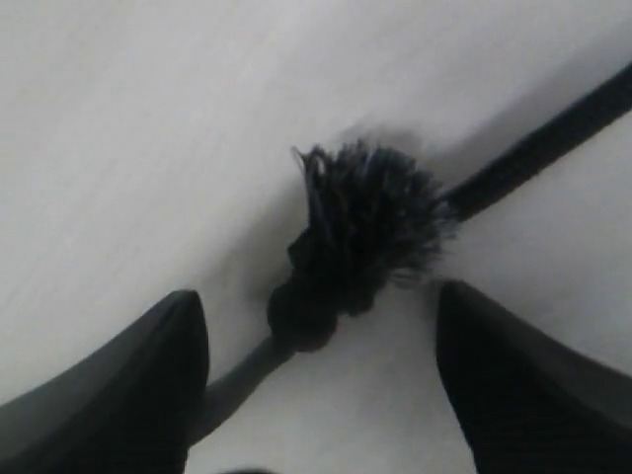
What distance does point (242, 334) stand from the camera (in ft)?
0.498

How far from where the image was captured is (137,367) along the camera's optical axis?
82 millimetres

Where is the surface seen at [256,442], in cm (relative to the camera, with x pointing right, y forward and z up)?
(-1.9, 16.4, -7.6)

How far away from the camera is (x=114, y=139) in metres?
0.145

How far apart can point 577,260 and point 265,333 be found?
3.48 inches

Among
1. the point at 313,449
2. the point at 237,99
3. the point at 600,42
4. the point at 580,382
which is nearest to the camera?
the point at 580,382

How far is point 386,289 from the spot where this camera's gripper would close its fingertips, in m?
0.027

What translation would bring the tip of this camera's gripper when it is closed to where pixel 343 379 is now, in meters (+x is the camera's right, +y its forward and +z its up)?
(0.007, 0.028, -0.018)

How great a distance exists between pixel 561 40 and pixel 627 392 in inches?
2.93

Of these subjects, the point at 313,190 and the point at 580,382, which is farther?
the point at 313,190

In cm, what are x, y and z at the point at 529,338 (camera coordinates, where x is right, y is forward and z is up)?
(3.8, 8.6, -2.2)

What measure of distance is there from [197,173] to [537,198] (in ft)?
0.296

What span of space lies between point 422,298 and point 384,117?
0.165ft

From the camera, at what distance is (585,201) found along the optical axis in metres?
0.114

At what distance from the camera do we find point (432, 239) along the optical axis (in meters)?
0.117

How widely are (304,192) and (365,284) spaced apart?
3.0 cm

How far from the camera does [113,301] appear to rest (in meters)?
0.163

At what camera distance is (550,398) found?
6.6 centimetres

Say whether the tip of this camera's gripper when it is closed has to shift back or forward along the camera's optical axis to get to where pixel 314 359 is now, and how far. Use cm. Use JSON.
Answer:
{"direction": "forward", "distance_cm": 2.9}

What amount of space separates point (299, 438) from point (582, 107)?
0.127m

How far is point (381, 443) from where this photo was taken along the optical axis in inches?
5.95

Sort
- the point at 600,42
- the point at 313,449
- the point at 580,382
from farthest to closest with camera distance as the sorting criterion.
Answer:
the point at 313,449 → the point at 600,42 → the point at 580,382

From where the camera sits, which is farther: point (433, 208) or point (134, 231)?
point (134, 231)

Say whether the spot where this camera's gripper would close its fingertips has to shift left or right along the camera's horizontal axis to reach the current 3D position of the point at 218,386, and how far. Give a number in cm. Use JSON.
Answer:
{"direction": "left", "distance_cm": 3.3}

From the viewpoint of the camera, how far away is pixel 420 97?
118 millimetres

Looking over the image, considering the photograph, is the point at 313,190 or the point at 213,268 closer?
the point at 313,190

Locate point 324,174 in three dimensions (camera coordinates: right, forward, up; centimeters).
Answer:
(0.3, 11.9, 1.0)
